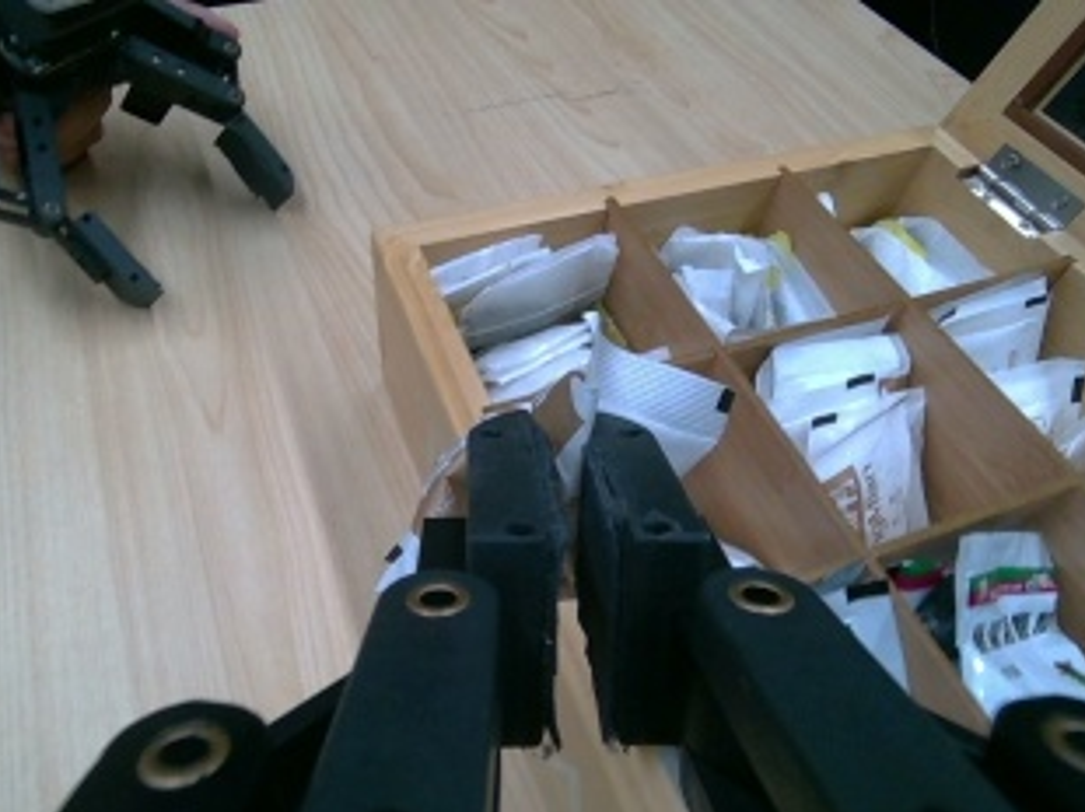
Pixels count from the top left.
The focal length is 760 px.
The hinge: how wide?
0.8 inches
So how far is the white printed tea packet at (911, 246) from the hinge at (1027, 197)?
1.5 inches
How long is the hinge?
1.4 inches
